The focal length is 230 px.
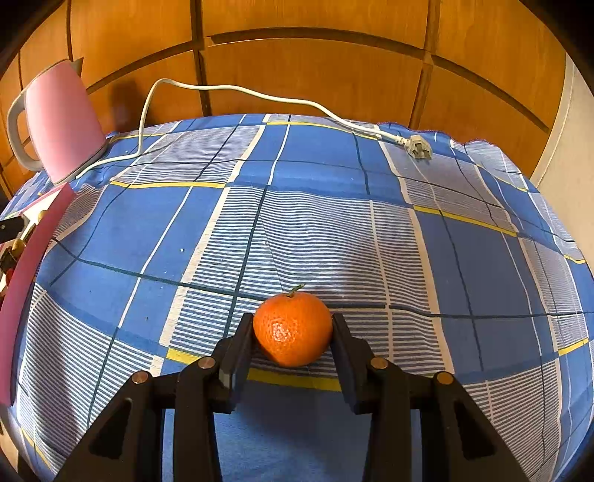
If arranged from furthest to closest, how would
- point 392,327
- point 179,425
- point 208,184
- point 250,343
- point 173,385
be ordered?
point 208,184
point 392,327
point 250,343
point 173,385
point 179,425

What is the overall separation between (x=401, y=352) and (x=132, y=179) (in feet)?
1.028

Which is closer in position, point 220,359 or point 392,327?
point 220,359

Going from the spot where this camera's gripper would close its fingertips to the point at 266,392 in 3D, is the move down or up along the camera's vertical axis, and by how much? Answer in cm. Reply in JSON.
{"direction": "down", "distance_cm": 3.1}

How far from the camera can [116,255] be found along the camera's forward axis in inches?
5.90

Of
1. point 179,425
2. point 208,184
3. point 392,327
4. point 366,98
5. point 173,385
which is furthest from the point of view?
point 366,98

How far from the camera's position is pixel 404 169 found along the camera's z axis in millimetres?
229

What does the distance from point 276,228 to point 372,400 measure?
0.440 feet

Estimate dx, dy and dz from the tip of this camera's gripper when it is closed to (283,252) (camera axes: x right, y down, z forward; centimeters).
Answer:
(-0.7, -4.1, 2.7)

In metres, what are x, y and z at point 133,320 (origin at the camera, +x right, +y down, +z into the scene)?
(-0.105, 0.040, 0.120)

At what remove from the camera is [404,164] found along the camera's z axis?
239mm

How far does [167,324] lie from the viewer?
0.398 feet

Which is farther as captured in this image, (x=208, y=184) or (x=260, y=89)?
(x=260, y=89)

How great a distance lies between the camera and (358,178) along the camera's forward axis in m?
0.209

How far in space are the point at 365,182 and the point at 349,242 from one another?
0.081 meters

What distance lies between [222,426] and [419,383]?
9.3 cm

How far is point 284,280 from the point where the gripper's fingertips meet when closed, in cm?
2.7

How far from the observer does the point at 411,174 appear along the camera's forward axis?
224mm

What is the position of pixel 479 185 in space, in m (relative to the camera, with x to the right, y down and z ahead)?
(0.264, -0.104, 0.229)

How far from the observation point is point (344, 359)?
0.274 ft

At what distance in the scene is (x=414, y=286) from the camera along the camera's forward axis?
139 millimetres

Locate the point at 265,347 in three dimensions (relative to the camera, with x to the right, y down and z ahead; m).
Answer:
(-0.012, 0.041, 0.100)

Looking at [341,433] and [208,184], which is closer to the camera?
[341,433]

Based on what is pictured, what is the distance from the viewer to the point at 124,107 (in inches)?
12.18

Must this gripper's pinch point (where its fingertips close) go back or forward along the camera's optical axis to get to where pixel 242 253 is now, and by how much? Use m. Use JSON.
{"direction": "forward", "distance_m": 0.027}

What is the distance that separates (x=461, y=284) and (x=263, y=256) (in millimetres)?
153
